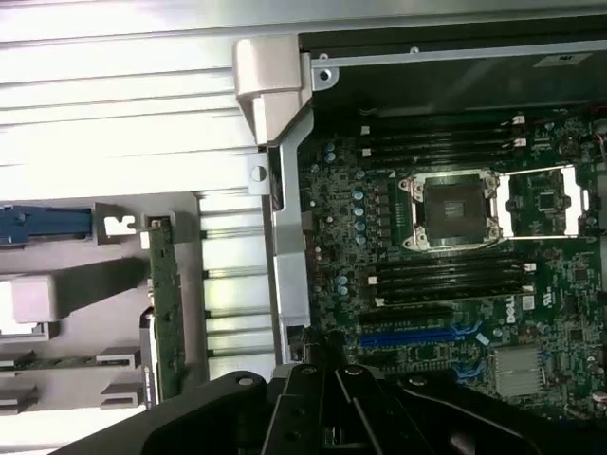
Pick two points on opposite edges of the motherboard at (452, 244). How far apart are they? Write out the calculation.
Physical span ~ 25.0 cm
Edges: (452, 115), (452, 375)
Span in pixels = 375 - 115 = 260 px
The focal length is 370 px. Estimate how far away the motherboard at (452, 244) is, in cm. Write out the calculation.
Depth = focal length * physical span / span in pixels = 370 * 25.0 / 260 = 35.6 cm
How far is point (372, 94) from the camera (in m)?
0.28
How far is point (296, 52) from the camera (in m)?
0.20
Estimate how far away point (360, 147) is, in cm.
34.3
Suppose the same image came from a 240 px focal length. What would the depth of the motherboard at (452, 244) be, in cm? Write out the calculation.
Depth = focal length * physical span / span in pixels = 240 * 25.0 / 260 = 23.1 cm
